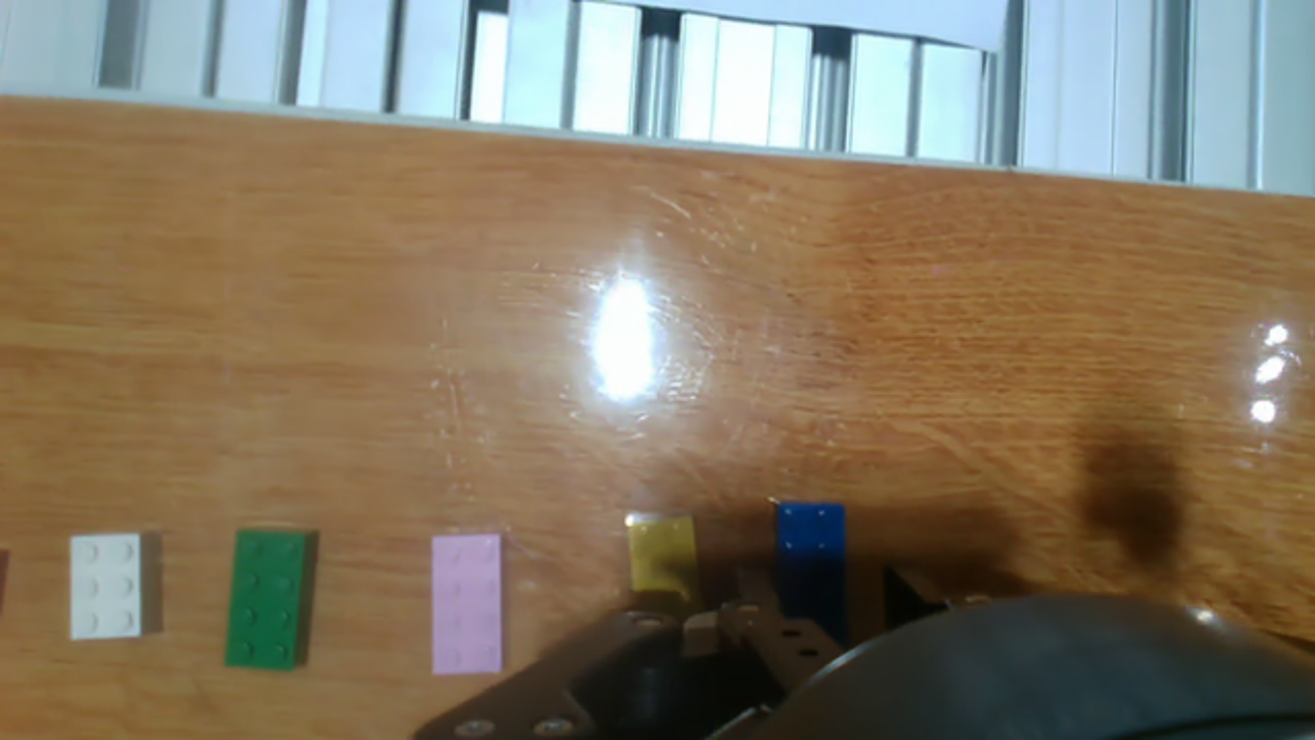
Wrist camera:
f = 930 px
Would the yellow brick at column 658, row 553 make it through a 33 mm-wide passage?
Answer: Yes
From the camera, how far is the yellow brick at column 658, row 553?
Answer: 228 mm
